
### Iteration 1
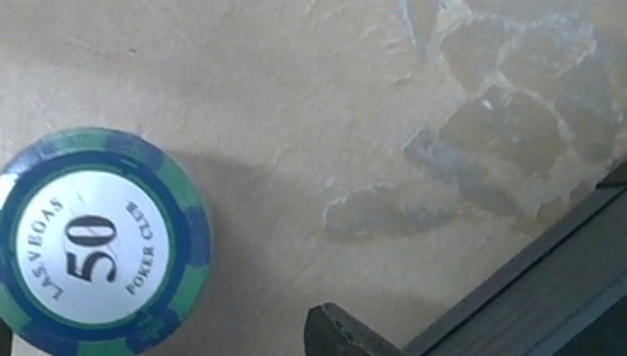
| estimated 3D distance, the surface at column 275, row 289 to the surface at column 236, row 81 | 5.4cm |
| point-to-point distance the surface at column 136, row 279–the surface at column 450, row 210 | 10.1cm |
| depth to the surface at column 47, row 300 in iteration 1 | 11.8cm |
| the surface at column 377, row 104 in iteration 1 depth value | 19.7cm |

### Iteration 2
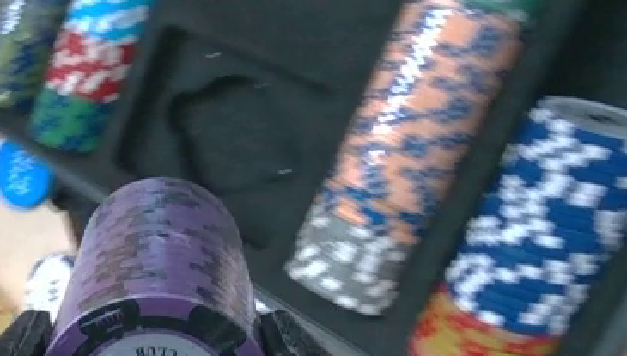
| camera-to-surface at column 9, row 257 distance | 42.6cm |
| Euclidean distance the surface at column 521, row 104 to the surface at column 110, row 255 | 16.5cm |

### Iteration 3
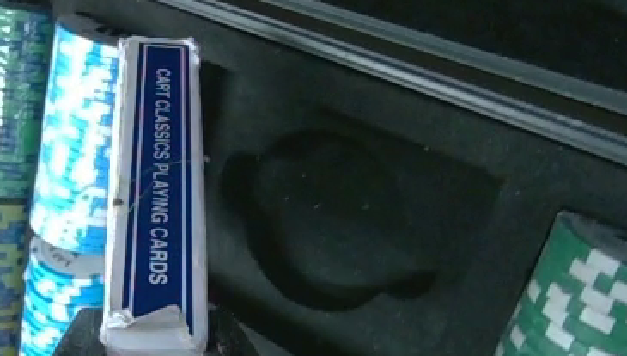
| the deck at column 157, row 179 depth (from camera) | 14.3cm |
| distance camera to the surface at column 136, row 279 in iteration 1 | 12.1cm |

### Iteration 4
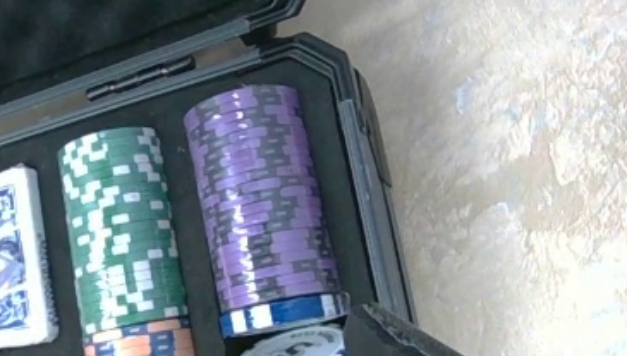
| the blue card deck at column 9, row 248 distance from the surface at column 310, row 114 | 12.0cm |
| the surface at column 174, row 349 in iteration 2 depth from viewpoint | 11.6cm |
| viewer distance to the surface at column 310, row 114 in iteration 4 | 24.9cm |
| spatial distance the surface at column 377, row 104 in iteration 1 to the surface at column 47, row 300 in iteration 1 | 10.5cm |
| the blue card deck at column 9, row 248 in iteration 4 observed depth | 26.1cm |
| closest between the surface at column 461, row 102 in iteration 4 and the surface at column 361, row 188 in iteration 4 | the surface at column 361, row 188 in iteration 4 |
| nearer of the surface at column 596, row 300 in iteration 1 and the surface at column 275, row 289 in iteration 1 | the surface at column 596, row 300 in iteration 1 |
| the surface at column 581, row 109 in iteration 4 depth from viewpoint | 28.1cm |
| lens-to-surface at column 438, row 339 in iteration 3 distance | 18.3cm |
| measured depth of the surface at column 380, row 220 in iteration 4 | 24.6cm |
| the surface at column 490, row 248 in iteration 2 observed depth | 24.4cm |
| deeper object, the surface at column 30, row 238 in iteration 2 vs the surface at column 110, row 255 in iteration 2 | the surface at column 30, row 238 in iteration 2 |
